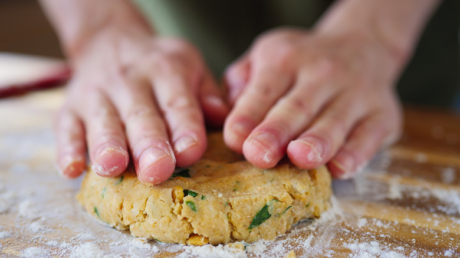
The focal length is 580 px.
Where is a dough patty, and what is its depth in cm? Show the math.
Position in the image: (210, 200)
Opposite edges: (82, 204), (330, 195)
Size in pixels = sqrt((330 - 82)^2 + (204 - 195)^2) = 248 px
Real size ≈ 10.5 cm
Distance = focal length * real size / size in pixels = 580 * 10.5 / 248 = 24.6 cm
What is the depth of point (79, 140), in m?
0.286
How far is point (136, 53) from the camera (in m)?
0.329
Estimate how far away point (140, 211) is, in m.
0.242
